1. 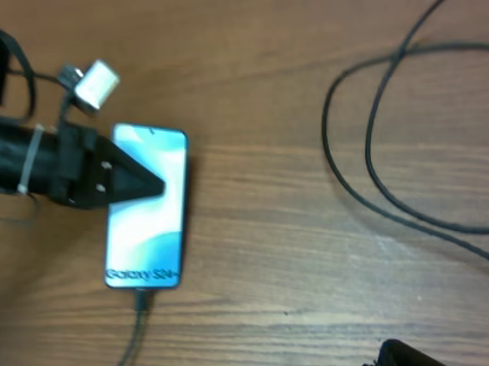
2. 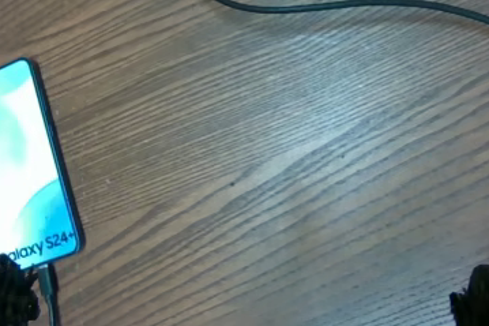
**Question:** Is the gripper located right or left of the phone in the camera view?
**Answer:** right

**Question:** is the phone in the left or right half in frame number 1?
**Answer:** left

